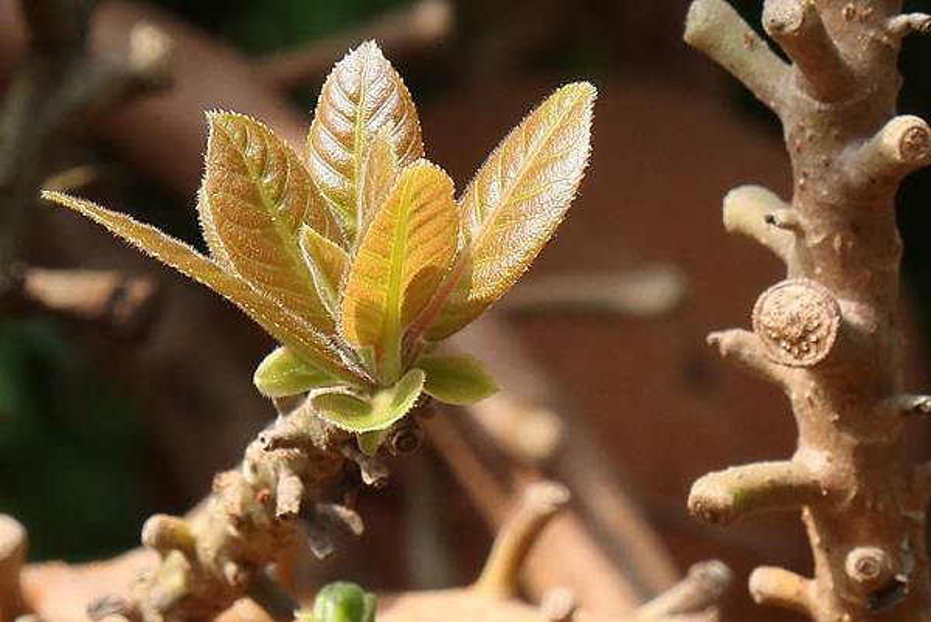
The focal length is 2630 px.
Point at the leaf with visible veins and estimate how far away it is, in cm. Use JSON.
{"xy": [514, 207], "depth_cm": 32.3}
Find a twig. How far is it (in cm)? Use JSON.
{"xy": [520, 537], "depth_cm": 39.9}
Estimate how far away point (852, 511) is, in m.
0.348
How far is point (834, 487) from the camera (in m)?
0.346
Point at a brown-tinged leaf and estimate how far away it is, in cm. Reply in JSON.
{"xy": [219, 286], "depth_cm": 31.4}
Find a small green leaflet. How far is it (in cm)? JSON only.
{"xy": [371, 405], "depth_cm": 31.5}
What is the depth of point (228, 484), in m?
0.349
